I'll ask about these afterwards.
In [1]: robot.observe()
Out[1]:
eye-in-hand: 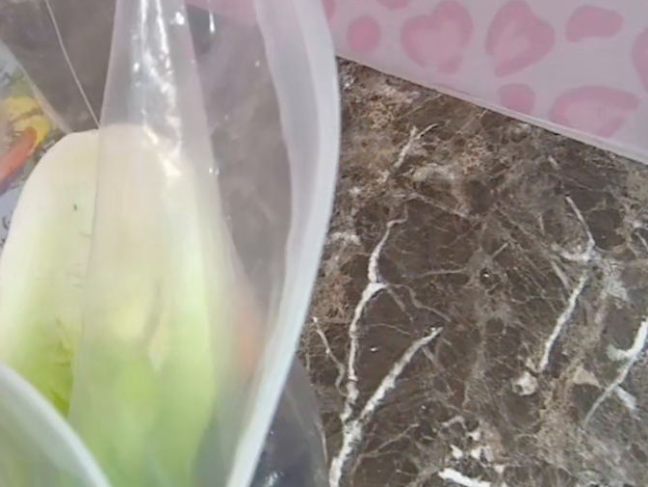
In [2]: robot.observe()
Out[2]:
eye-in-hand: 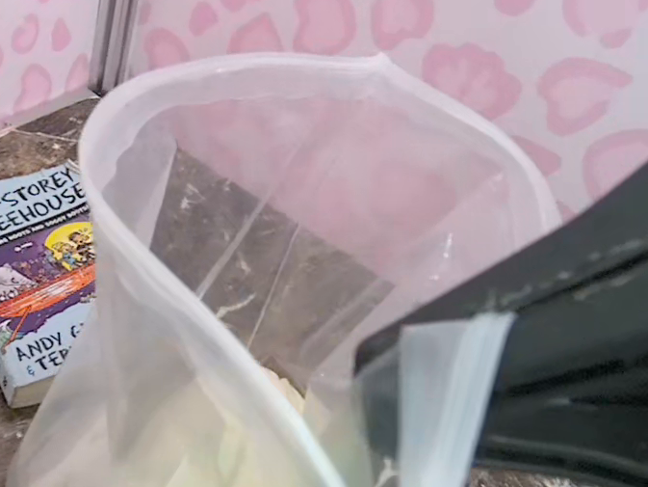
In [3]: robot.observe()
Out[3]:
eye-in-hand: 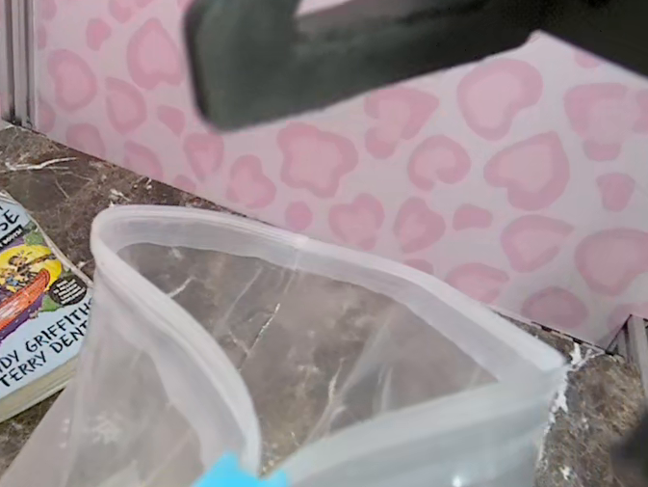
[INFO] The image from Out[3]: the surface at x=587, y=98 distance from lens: 66.7 cm
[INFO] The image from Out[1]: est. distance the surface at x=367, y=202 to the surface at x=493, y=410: 15.9 cm
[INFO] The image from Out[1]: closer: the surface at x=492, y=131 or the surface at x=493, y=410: The surface at x=493, y=410
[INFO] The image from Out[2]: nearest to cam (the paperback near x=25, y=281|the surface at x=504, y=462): The surface at x=504, y=462
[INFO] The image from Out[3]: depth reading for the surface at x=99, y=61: 74.3 cm
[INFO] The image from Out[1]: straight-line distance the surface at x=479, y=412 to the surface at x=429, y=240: 12.1 cm
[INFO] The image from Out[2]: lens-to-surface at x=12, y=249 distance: 45.5 cm
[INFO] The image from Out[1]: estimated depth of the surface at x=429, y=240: 47.7 cm
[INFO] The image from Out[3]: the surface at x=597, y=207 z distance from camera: 71.0 cm
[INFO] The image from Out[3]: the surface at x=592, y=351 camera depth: 68.2 cm
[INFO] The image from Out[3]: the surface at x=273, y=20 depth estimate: 8.1 cm
